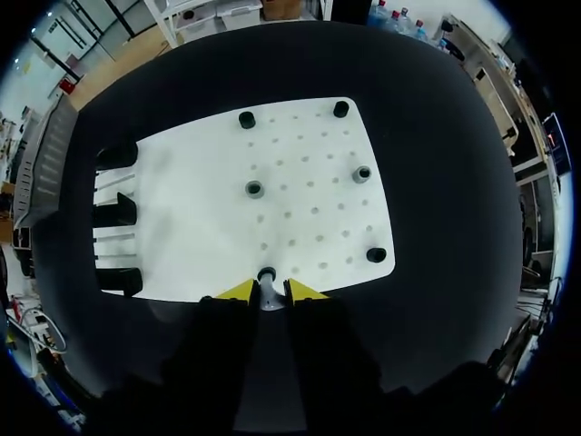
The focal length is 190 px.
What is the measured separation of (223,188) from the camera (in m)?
0.14

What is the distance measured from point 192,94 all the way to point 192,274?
17.9cm

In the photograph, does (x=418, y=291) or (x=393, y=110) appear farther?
(x=393, y=110)

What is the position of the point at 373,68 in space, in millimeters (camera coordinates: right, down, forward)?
(113, -171, 160)

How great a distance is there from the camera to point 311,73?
160 mm

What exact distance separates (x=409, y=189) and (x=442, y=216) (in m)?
0.05

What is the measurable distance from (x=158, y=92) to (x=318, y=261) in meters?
0.26

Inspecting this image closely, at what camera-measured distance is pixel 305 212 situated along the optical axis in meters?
0.14

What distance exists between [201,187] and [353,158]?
0.400 ft

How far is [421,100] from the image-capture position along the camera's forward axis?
0.502 ft

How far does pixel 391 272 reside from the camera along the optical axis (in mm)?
133

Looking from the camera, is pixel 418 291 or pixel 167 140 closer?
pixel 418 291

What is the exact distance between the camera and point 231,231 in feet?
0.45

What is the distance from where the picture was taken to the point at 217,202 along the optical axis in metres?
0.14

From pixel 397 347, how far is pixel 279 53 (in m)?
0.34

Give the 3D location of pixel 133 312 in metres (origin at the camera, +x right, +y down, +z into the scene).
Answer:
(-0.152, 0.106, 0.137)

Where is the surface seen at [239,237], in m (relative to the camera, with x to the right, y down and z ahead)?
(-0.029, 0.018, 0.136)

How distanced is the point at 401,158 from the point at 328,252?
110mm

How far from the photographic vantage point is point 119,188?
14.6cm

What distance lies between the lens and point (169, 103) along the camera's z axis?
0.16 meters
